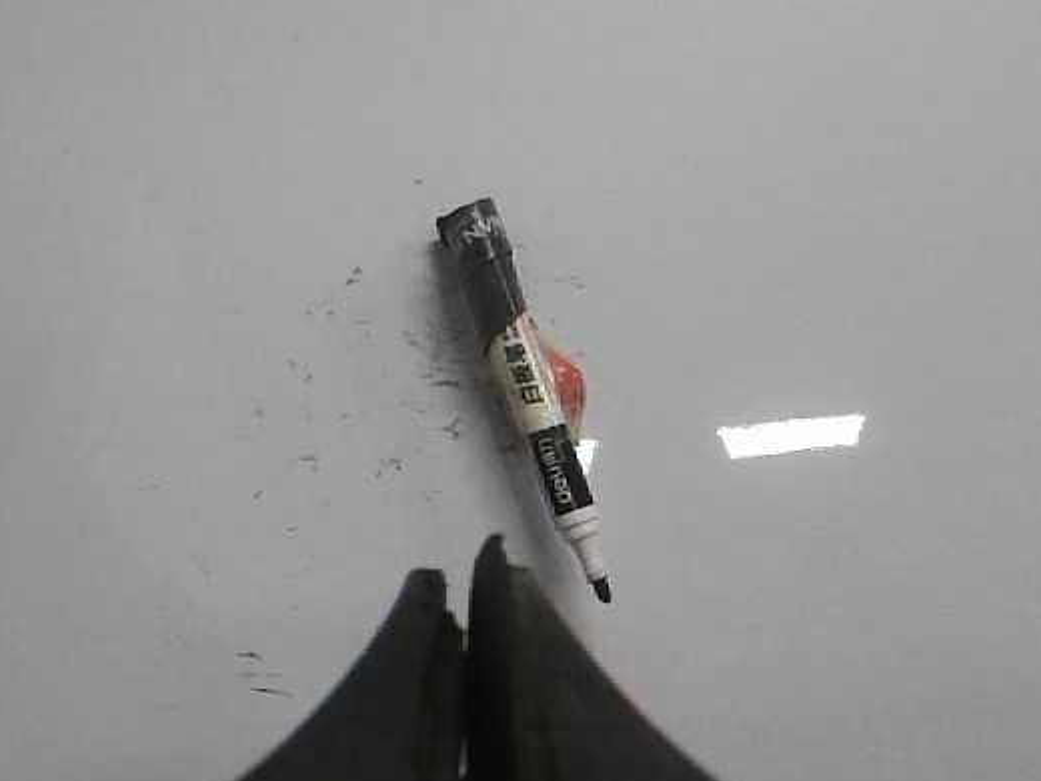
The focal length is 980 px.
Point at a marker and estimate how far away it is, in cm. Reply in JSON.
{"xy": [471, 233], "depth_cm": 32.4}
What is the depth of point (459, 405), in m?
0.344
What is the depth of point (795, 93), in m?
0.358
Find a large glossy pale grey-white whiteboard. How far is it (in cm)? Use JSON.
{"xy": [165, 413], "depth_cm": 34.3}
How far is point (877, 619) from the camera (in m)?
0.337
